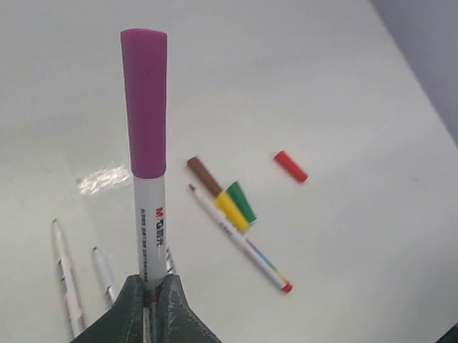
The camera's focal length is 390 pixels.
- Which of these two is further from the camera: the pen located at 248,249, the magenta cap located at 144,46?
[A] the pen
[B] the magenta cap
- A
